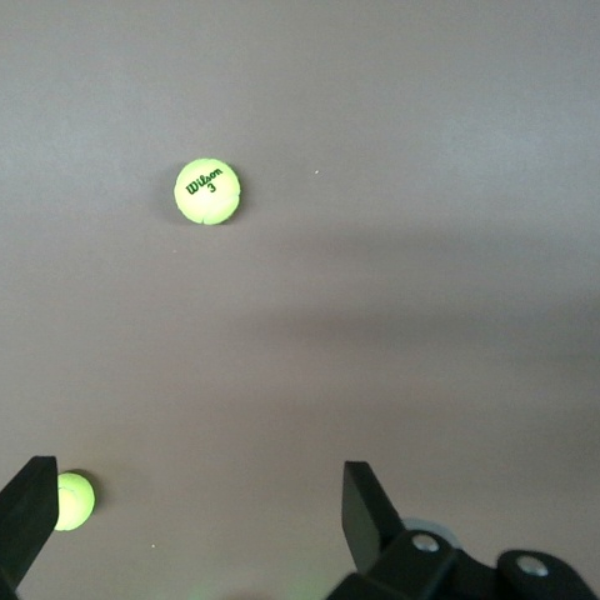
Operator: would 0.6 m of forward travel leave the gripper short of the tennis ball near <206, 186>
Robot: no
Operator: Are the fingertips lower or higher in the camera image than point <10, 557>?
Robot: higher
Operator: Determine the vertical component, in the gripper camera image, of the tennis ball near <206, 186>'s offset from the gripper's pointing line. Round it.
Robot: 0.15 m up
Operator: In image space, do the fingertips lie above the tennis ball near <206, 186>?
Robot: no
